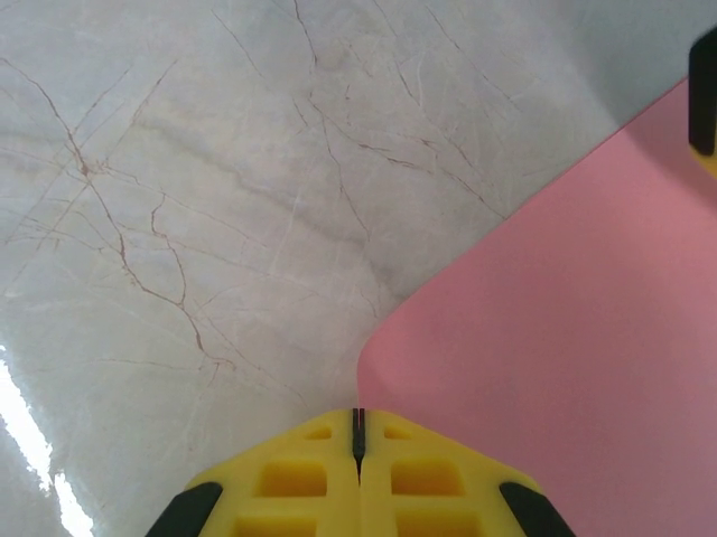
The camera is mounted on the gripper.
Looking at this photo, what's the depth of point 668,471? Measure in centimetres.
approx. 12.1 cm
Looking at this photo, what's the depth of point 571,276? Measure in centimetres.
approx. 12.6 cm
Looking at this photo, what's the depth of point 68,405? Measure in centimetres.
approx. 9.5 cm
